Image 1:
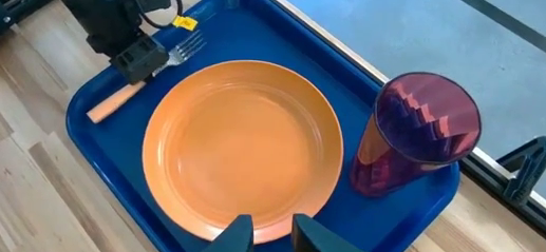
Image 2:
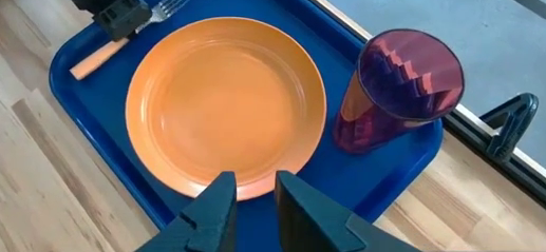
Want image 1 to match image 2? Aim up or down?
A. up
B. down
B
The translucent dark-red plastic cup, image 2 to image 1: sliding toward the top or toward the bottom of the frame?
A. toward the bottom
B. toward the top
A
